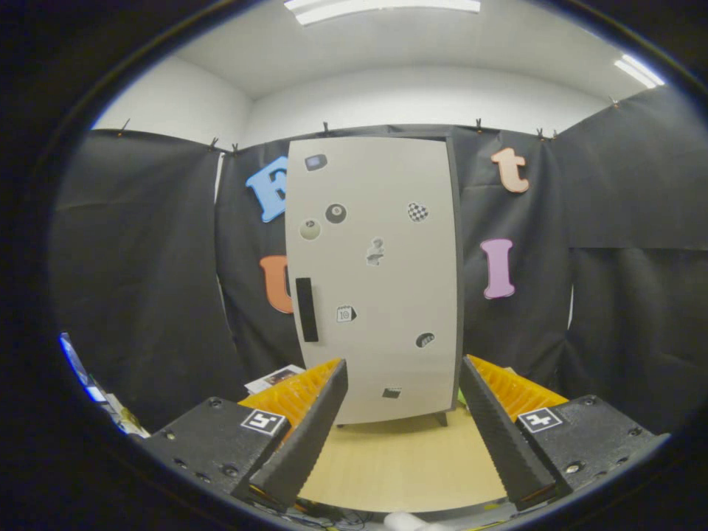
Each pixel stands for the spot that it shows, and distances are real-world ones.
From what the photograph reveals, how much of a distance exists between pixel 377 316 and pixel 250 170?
118.1 cm

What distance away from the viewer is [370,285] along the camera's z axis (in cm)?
42.1

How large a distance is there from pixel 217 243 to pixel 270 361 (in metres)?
0.784

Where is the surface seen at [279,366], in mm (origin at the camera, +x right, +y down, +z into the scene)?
(-436, 627, 1164)

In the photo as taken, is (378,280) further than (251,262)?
No

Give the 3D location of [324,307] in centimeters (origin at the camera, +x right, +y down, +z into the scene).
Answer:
(-5.5, 8.6, 42.0)

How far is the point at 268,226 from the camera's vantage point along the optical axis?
1.152 meters

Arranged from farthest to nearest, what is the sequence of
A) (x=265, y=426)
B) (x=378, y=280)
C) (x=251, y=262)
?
1. (x=251, y=262)
2. (x=378, y=280)
3. (x=265, y=426)

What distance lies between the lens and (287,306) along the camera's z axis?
1.132m

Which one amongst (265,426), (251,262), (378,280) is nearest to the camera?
(265,426)

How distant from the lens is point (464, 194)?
1006mm

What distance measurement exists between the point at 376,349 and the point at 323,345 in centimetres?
10.2

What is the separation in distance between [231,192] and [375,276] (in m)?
1.133

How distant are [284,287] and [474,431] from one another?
3.501ft

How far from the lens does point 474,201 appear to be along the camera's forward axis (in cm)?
98.5

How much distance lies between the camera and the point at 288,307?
1.132 m

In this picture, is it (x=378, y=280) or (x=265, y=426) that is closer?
(x=265, y=426)

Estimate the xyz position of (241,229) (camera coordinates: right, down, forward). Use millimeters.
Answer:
(-608, -214, 1152)

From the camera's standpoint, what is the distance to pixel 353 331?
425 mm

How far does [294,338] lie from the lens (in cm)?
113.7

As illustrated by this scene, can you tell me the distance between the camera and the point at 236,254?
44.65 inches

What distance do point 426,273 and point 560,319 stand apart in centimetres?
108.2
